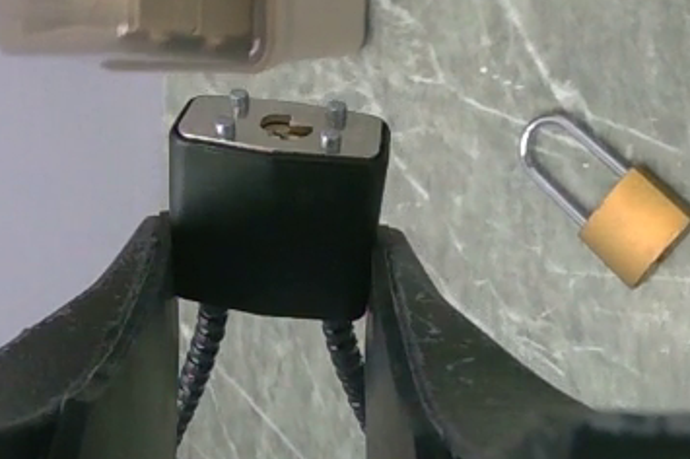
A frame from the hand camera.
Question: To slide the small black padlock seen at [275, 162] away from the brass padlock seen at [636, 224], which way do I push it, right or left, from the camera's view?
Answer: left

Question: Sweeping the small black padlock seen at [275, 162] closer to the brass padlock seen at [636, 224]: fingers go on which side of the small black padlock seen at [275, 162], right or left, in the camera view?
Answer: left

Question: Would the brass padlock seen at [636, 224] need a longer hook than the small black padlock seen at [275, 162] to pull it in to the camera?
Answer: yes

